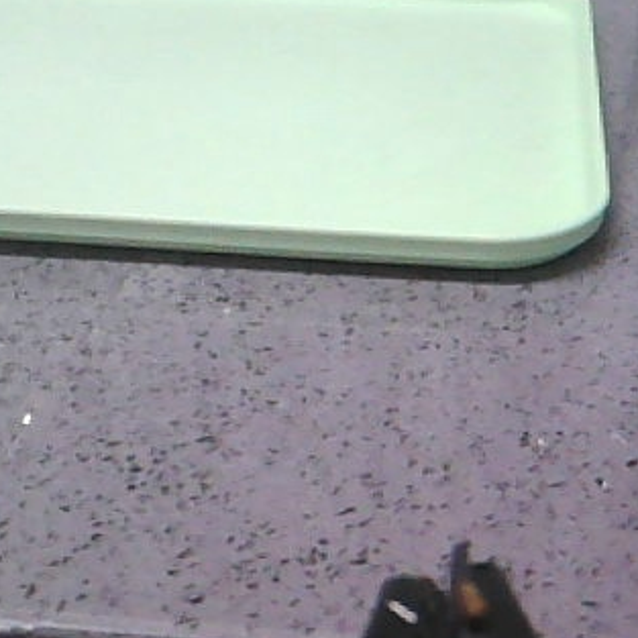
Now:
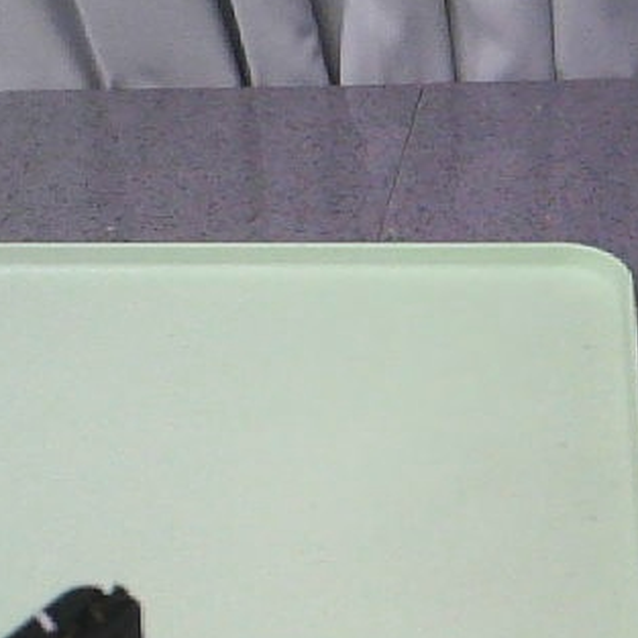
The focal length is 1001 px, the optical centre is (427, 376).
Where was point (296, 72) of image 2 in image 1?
out of view
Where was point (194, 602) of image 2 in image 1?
[102, 184]
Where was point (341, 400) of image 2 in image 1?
[278, 71]
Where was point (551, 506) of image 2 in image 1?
[494, 141]
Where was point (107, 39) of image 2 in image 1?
out of view
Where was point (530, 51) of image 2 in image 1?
out of view
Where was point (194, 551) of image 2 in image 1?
[107, 153]
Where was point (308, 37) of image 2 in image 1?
out of view
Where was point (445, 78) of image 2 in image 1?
out of view
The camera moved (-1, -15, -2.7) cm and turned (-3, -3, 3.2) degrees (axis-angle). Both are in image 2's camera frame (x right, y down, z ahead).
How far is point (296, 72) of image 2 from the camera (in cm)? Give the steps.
In image 1: out of view, so can't triangulate
Depth by eye ~ 71.7 cm
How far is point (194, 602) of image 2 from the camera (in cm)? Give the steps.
In image 1: (102, 184)
Lens distortion: small
Without the rotation = (102, 184) rotated by (3, 3, -3.2) degrees = (144, 150)
Disparity in y = 150 - 602 = -452 px
Pixels from centre = 150 - 376 = -226 px
Depth = (focal length * move down - pixels from centre * move ahead) / disparity = (1001 * (-15) - (-226) * (-2.7)) / (-452) = (-15015 - 610.2) / (-452) = -15625.2 / (-452) = 34.6 cm
